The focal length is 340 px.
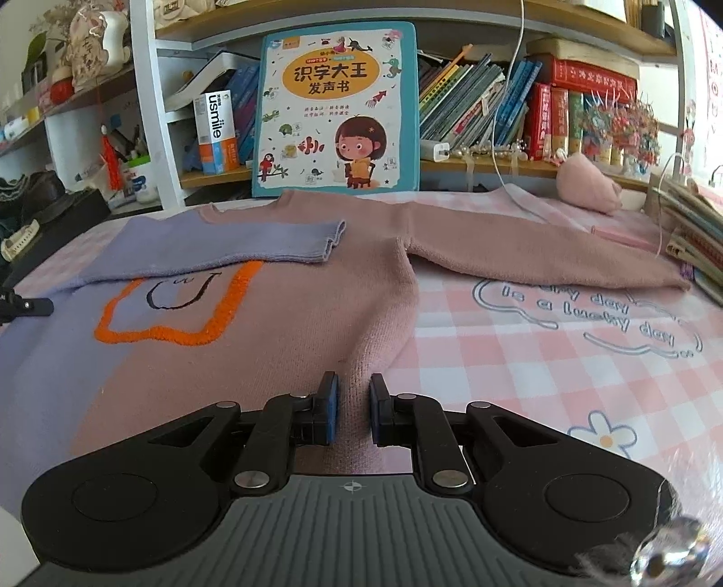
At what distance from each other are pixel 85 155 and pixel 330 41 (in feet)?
2.399

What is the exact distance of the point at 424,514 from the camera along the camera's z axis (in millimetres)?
47

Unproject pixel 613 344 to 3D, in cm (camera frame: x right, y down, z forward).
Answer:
(18.0, 3.0, 17.9)

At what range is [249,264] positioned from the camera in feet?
0.928

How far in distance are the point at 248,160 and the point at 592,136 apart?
59.5cm

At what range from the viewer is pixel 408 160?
430 mm

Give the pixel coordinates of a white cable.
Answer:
[494, 135]

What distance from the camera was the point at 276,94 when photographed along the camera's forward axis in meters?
0.440

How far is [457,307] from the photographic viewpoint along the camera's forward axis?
229 mm

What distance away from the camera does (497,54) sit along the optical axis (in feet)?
1.406

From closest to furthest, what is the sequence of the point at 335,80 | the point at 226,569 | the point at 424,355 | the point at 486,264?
the point at 226,569
the point at 424,355
the point at 486,264
the point at 335,80

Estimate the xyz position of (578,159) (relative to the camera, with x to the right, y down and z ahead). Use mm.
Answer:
(331, -207, 377)

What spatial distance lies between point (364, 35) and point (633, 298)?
1.599ft

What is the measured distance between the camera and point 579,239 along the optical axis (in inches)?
10.86

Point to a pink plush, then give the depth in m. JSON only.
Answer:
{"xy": [587, 185], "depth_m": 0.372}

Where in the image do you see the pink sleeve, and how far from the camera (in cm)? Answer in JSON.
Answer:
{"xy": [542, 244], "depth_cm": 28.1}

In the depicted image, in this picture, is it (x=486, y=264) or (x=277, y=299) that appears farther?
(x=486, y=264)

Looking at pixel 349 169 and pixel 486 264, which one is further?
pixel 349 169

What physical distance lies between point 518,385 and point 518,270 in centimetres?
12.0

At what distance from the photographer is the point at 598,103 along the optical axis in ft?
1.277
